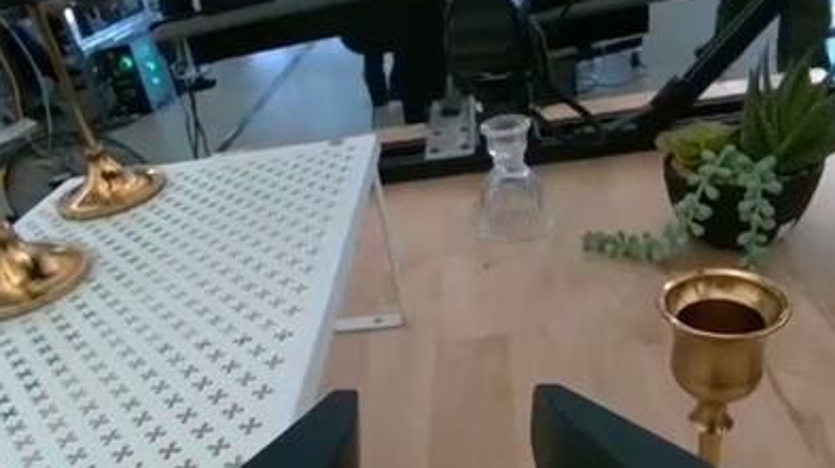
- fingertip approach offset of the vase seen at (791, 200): 34.7 centimeters
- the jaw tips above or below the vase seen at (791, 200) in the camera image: below
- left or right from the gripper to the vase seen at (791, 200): right
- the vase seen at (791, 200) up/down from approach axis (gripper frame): 4.2 centimeters down
